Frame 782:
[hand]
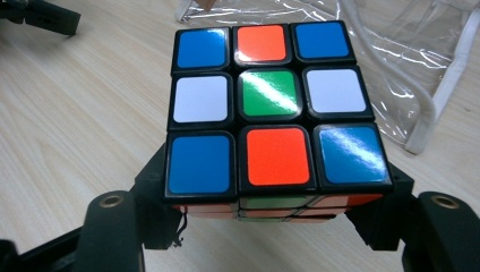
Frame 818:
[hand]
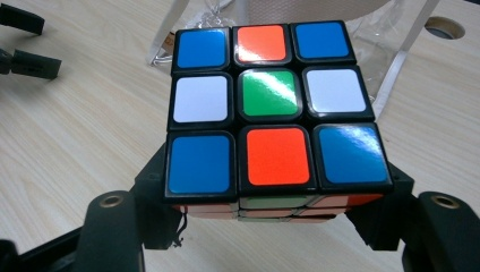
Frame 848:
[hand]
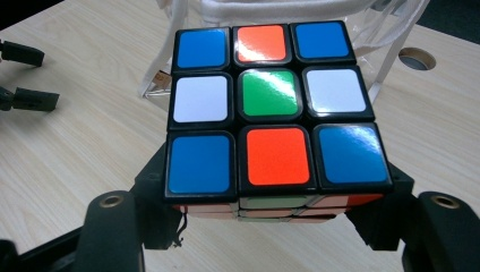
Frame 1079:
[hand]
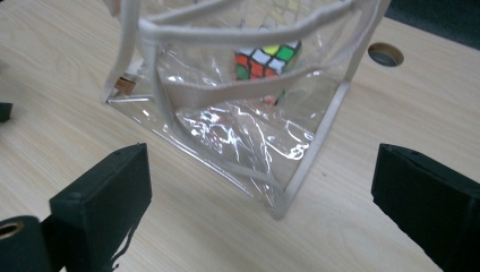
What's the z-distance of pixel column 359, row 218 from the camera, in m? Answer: 0.236 meters
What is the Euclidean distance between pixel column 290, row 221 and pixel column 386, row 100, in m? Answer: 0.200 meters
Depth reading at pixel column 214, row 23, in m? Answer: 0.374 meters
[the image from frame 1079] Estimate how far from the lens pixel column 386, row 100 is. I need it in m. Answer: 0.307 meters
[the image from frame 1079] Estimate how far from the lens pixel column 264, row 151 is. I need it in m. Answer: 0.270 meters
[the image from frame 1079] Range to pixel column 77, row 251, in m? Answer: 0.058 meters
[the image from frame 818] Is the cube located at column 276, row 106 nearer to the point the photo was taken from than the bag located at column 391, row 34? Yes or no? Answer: yes
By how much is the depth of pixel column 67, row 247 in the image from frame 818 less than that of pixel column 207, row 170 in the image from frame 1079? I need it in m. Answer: 0.194 meters
